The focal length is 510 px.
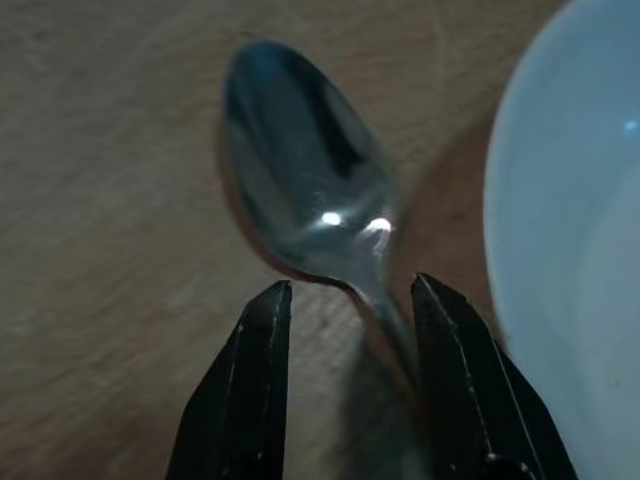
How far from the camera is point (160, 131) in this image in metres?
0.13

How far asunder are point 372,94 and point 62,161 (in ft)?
0.27

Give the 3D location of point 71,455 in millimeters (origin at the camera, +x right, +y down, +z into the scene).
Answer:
(-48, 42, 101)

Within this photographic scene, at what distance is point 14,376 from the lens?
10.3cm

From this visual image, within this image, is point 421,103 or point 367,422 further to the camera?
point 421,103

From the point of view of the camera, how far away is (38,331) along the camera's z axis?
106 millimetres

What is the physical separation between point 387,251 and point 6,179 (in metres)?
0.09

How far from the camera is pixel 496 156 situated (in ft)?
0.31

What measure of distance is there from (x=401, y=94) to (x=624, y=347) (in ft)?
0.28

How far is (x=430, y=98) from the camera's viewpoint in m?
0.14

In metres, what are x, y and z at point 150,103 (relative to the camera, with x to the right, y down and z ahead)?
(-0.042, -0.034, 0.127)

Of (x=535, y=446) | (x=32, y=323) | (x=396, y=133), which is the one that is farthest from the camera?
(x=396, y=133)

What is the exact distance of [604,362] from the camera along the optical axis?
0.413ft

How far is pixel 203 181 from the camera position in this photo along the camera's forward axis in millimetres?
124

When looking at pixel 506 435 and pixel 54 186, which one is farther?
pixel 54 186

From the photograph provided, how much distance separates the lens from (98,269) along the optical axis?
11.3 cm

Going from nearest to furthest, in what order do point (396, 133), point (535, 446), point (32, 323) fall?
point (535, 446)
point (32, 323)
point (396, 133)

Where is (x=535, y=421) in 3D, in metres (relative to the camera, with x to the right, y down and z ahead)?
(0.029, 0.024, 0.071)

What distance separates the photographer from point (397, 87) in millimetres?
145

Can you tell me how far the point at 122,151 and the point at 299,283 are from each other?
0.172 ft

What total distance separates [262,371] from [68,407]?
0.05m

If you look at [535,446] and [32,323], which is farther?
[32,323]
